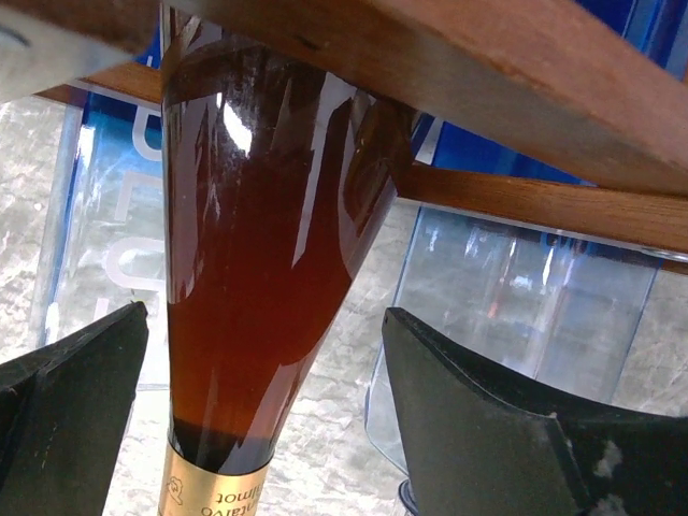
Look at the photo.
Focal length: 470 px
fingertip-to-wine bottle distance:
2.9 inches
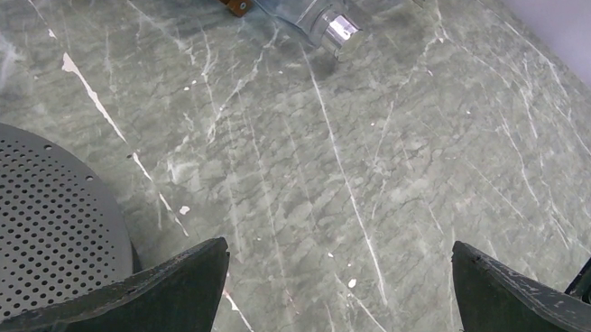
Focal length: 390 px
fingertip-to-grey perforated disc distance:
6.3 inches
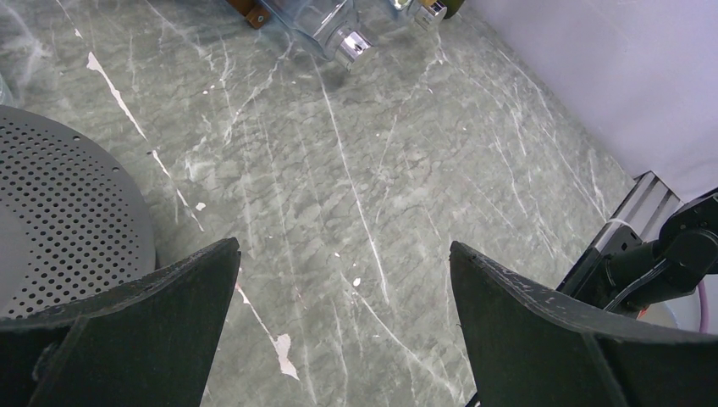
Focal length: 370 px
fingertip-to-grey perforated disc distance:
5.9 inches
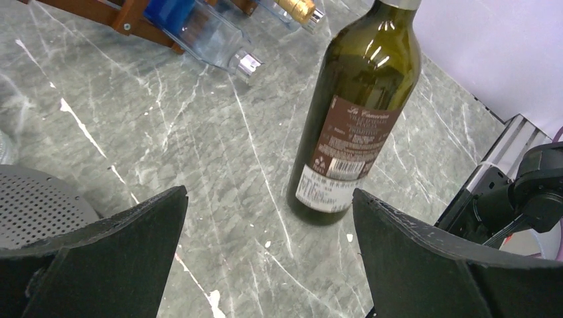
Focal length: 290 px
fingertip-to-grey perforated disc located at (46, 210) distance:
8.1 inches
